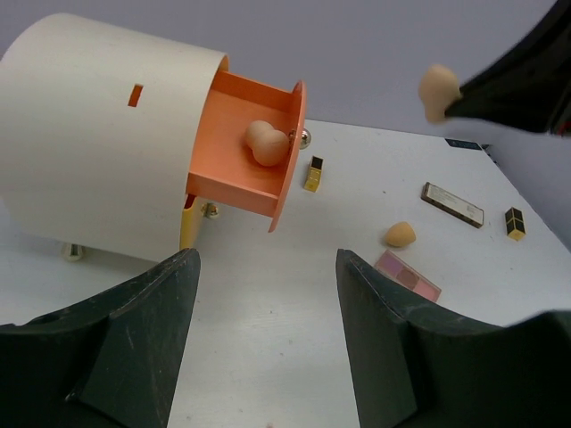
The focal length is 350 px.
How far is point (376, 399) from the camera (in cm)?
8.7
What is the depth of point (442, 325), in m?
0.070
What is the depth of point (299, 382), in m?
0.410
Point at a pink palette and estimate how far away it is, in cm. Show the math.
Pixel: (389, 265)
Edges: (380, 257), (436, 300)
Size in the image = sqrt((436 - 380)**2 + (300 - 257)**2) = 71 px
True size ~ 10.5 cm
Distance = focal length * true size / size in the image = 350 * 10.5 / 71 = 51.8 cm
